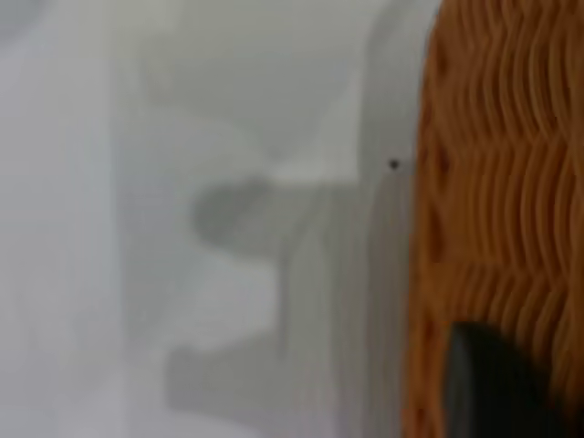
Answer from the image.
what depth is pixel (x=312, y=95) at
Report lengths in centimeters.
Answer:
Seen from the camera, pixel (x=312, y=95) lies at a depth of 25.1 cm.
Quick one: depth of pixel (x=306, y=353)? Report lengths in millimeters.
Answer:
The estimated depth of pixel (x=306, y=353) from the camera is 251 mm.
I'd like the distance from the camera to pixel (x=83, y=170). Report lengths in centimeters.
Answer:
Pixel (x=83, y=170) sits 24.6 cm from the camera.
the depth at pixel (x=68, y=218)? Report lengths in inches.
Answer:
Pixel (x=68, y=218) sits 9.7 in from the camera.
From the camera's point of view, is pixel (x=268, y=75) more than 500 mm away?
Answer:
Nope.
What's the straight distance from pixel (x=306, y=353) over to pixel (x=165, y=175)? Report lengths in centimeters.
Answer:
As the crow flies, pixel (x=306, y=353) to pixel (x=165, y=175) is 10.1 cm.
